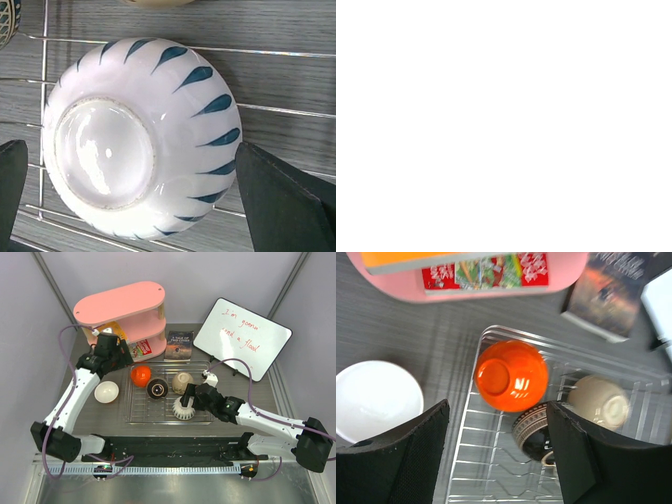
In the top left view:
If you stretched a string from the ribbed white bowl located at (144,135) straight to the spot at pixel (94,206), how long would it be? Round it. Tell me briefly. That's roughly 2 in.
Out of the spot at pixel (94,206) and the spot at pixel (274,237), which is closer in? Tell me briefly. The spot at pixel (274,237) is the nearer one.
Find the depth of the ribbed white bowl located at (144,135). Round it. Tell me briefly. Roughly 6 in from the viewpoint.
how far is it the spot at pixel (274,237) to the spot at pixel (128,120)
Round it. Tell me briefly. About 3 in apart.
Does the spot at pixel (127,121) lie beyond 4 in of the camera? Yes.
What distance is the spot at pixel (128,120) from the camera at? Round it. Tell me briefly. I'd say 6 in.
